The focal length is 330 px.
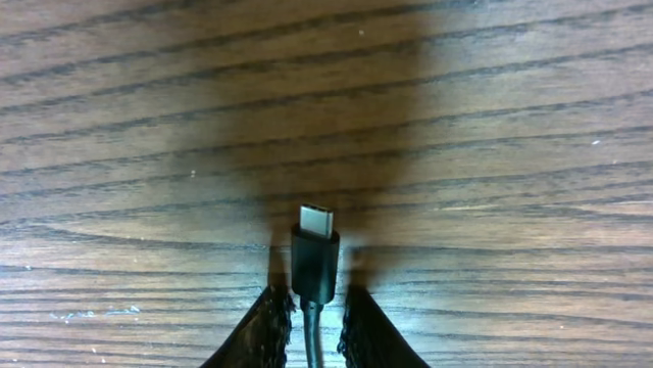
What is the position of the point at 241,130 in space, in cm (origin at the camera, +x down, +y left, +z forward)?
(-1.2, 1.9, 7.6)

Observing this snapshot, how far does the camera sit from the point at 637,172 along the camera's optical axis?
77 mm

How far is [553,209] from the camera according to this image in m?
0.082

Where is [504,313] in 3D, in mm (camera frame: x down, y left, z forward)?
(39, -54, 98)

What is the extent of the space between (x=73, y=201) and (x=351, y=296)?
7.8 cm

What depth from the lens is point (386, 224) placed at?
0.281 ft

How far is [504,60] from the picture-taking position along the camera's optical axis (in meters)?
0.068

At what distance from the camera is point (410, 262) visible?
9.0 cm

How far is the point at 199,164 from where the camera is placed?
8.0cm

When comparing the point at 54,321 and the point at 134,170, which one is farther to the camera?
the point at 54,321

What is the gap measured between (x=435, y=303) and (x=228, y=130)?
2.95 inches

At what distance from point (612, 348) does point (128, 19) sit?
0.521 ft

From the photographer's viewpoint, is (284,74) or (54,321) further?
(54,321)

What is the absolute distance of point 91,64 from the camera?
0.071 meters

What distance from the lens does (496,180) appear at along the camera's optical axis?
0.079m

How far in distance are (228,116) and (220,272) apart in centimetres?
4.5

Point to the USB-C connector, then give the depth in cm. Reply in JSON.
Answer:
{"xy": [315, 250], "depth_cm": 8.3}
